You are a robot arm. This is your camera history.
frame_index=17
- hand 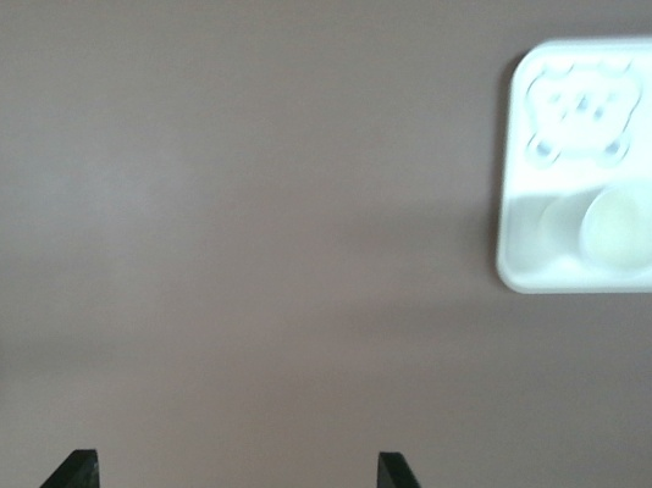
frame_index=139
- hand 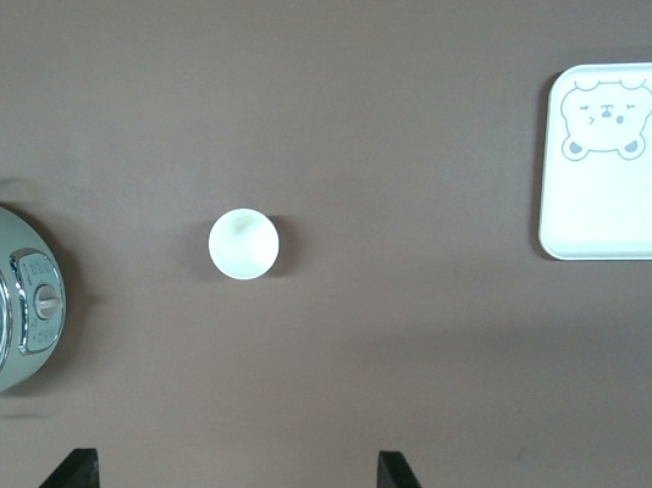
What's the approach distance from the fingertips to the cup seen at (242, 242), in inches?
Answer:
14.8 inches.
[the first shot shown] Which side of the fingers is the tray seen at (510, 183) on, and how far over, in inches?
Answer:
Right: 9.4 inches.
